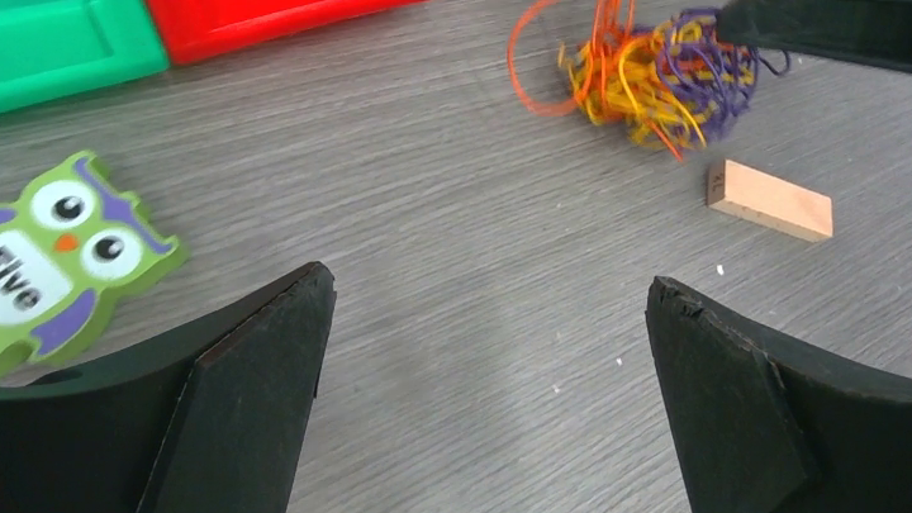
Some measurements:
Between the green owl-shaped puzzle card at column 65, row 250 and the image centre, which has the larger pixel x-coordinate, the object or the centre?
the centre
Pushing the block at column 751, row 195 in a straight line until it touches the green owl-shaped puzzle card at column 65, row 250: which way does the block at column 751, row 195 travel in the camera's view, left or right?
left
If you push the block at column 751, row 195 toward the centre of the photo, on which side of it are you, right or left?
right
